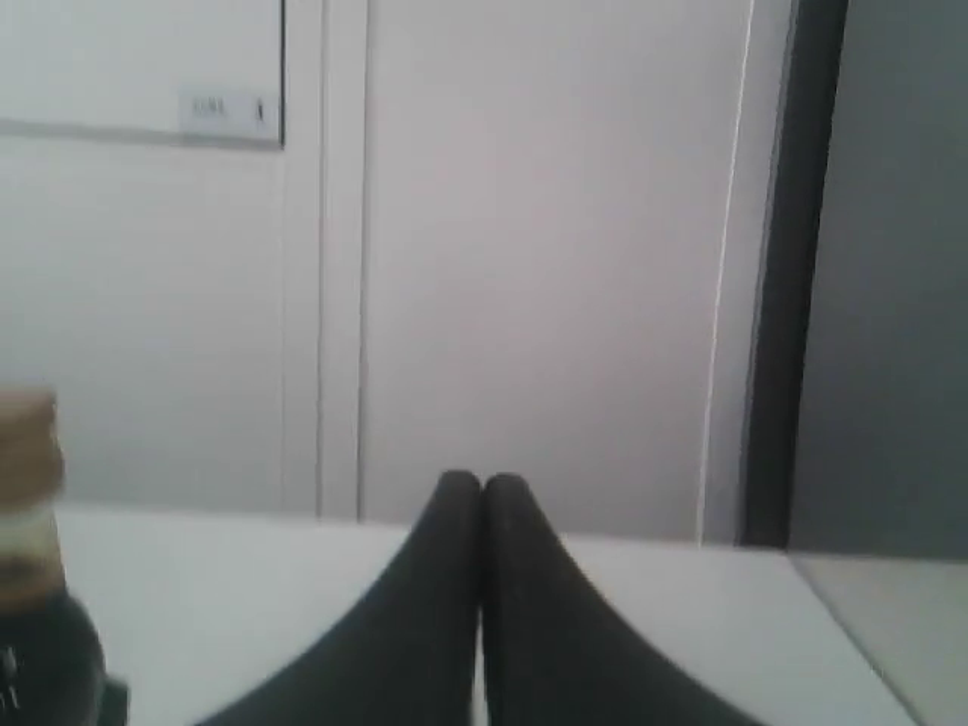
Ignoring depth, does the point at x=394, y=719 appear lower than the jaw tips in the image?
Yes.
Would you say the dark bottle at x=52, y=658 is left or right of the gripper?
Left.
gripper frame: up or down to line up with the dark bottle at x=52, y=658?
Down.
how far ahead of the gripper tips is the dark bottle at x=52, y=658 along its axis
0.096 meters.
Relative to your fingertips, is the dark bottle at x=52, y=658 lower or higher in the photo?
Lower.
